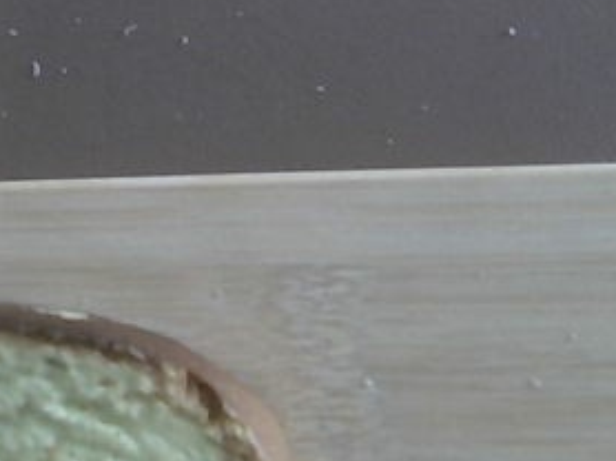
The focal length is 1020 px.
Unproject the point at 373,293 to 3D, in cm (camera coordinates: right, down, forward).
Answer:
(1.2, 1.2, 20.2)

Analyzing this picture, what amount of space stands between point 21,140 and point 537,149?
0.109m

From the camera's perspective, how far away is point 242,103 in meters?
0.218

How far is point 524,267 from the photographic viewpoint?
20.4cm

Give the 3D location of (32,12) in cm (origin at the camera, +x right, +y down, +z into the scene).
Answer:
(-6.0, -4.8, 21.5)

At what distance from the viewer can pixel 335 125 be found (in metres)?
0.219

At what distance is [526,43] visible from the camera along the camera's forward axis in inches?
8.73

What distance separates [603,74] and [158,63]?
9.3cm

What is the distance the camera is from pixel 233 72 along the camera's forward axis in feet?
0.715

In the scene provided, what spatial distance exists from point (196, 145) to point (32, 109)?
3.7 centimetres

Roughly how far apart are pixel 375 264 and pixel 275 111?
41 mm

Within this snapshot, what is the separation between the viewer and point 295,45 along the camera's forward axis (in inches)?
8.61

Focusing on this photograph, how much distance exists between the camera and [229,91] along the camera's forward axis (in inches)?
8.58

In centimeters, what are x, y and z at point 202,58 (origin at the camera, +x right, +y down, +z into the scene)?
(-2.2, -3.7, 21.8)

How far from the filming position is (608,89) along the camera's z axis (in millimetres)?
223

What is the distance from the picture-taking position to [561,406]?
0.672ft
